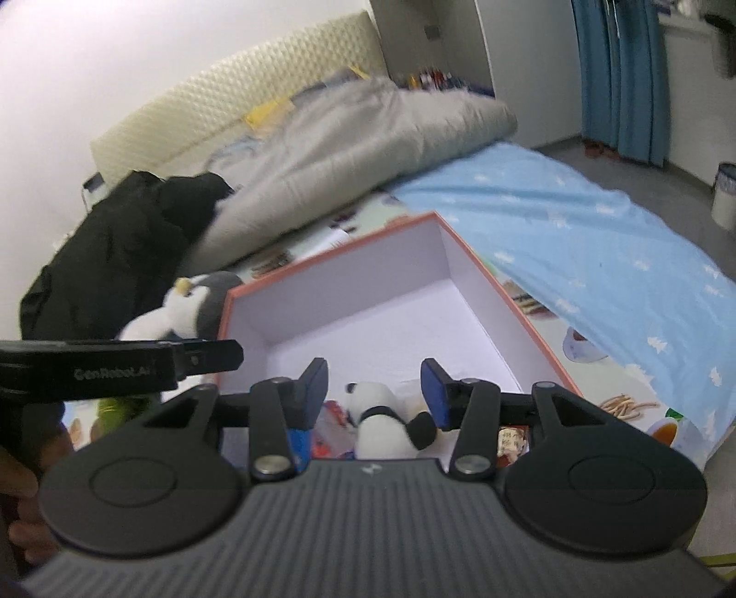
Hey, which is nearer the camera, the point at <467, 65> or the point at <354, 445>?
the point at <354, 445>
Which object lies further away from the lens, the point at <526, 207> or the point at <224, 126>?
the point at <224, 126>
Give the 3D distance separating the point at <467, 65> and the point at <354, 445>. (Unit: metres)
approx. 1.99 m
